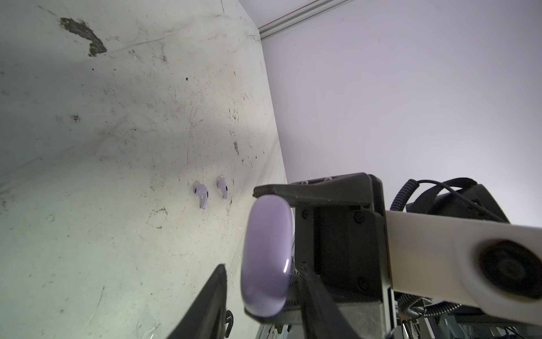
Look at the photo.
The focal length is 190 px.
The camera's distance to pixel 371,164 comes out to 688 millimetres.
Along the camera's viewing axis, pixel 438,169 is 625 millimetres out.
Comparing pixel 192,87 and pixel 374,200, the smaller distance from the camera belongs to pixel 374,200.
In camera coordinates, pixel 117,326 has a depth of 157 millimetres.
Of the two, pixel 104,102 and pixel 309,144, the one nearest the camera is pixel 104,102.
Taking depth into account, pixel 104,102 and pixel 192,87 are 137 millimetres apart.
